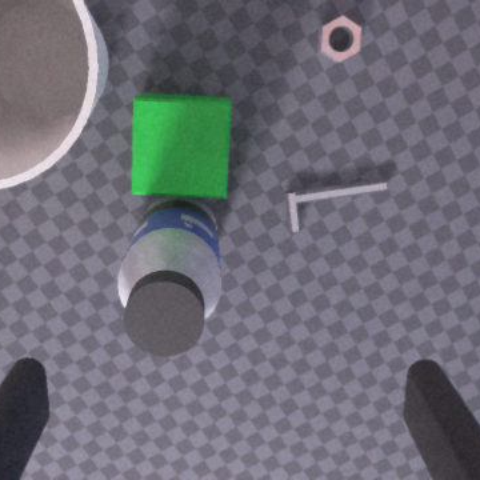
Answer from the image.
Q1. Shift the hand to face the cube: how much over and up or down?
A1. left 2 centimetres, up 3 centimetres

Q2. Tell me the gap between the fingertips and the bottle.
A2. 10 centimetres

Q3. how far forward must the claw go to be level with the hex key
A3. 20 centimetres

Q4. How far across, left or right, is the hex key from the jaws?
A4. right 5 centimetres

